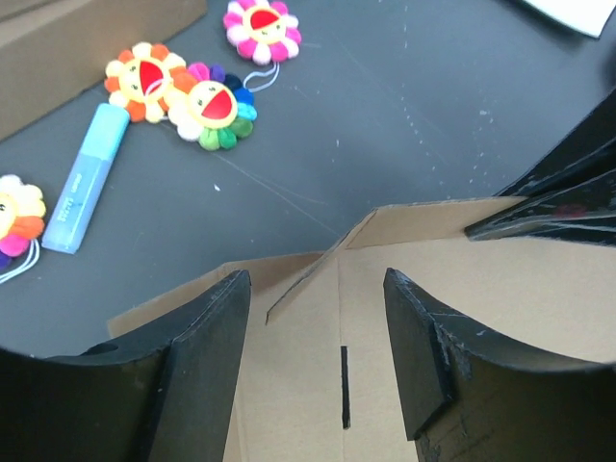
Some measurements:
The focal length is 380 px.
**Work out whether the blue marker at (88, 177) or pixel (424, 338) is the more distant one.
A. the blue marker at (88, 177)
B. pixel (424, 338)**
A.

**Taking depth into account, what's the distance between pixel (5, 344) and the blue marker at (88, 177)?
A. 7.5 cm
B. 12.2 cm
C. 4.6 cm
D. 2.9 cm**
B.

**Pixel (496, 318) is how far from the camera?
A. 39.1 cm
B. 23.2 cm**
B.

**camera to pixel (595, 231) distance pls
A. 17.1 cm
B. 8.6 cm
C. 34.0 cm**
A.

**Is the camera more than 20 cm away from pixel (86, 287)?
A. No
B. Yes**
B.

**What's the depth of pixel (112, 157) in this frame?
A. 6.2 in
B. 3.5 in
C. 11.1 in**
C.

